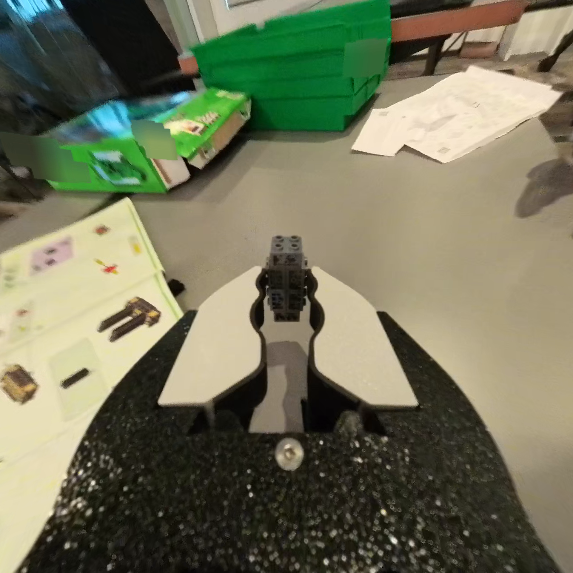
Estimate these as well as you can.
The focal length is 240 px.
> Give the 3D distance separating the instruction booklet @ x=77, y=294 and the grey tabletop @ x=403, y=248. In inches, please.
13.3
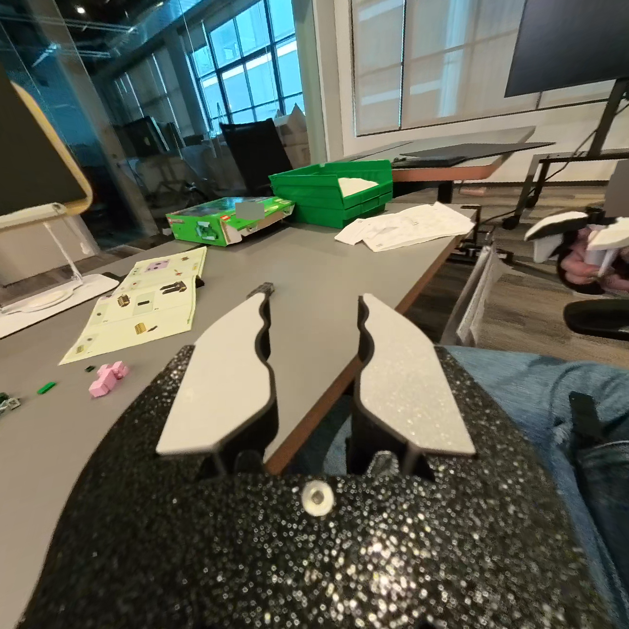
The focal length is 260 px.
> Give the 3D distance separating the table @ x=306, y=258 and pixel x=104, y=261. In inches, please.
138.9
